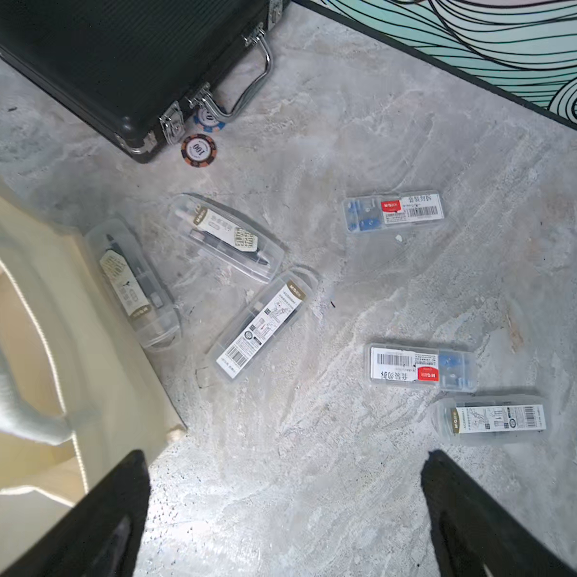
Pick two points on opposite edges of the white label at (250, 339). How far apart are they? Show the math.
Real size ≈ 11.2 cm
Edge pixels: (224, 370), (298, 287)
Size in pixels = √((298 - 224)² + (370 - 287)²) = 111 px
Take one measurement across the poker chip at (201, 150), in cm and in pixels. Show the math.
Real size ≈ 4.2 cm
Edge pixels: (181, 150), (216, 150)
Size in pixels = 216 - 181 = 35 px
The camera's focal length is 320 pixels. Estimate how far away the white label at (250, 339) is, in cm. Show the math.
Depth = focal length · real size / size in pixels = 320 · 11.2 / 111 = 32.3 cm
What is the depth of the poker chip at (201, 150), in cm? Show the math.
Depth = focal length · real size / size in pixels = 320 · 4.2 / 35 = 38.4 cm
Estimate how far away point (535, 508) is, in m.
0.366
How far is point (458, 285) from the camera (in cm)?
40.6
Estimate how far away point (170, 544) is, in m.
0.304
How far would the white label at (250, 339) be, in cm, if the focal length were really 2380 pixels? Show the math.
Depth = focal length · real size / size in pixels = 2380 · 11.2 / 111 = 240.1 cm
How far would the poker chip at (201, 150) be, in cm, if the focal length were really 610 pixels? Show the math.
Depth = focal length · real size / size in pixels = 610 · 4.2 / 35 = 73.2 cm
